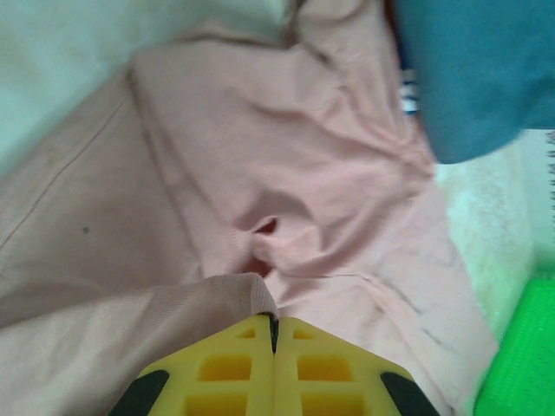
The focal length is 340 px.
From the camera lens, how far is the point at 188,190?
181mm

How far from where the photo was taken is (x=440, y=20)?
157mm

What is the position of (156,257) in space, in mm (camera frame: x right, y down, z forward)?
(-59, 24, 174)

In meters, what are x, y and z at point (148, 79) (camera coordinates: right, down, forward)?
(-0.058, -0.062, 0.159)

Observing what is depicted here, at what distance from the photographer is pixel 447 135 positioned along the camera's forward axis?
20.4 cm

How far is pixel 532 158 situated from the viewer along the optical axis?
0.51m

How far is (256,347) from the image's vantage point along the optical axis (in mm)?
74

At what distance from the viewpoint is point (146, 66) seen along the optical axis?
15.8cm

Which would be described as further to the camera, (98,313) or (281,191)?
(281,191)

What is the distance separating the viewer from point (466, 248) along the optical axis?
17.19 inches

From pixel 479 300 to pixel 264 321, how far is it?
1.717 ft

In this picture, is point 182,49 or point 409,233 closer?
point 182,49

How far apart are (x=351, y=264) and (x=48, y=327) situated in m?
0.17

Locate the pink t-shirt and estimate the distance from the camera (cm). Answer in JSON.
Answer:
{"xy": [286, 156], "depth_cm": 20.6}

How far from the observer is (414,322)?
0.35 m

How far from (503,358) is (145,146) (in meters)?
0.67

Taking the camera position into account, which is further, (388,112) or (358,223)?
(358,223)

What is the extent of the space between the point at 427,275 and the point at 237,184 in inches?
9.83
